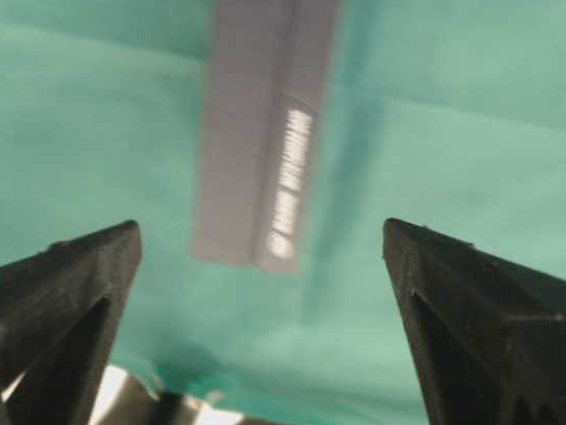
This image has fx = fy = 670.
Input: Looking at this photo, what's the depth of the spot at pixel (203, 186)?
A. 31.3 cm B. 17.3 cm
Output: A
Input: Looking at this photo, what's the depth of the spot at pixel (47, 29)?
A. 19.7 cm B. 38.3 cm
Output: B
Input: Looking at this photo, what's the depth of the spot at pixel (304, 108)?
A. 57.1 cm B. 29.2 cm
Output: B
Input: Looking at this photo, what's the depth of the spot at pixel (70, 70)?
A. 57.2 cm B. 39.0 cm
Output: B
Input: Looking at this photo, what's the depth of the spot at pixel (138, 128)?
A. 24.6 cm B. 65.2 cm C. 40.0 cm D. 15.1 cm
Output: C
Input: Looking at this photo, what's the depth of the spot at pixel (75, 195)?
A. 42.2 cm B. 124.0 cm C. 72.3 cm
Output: A
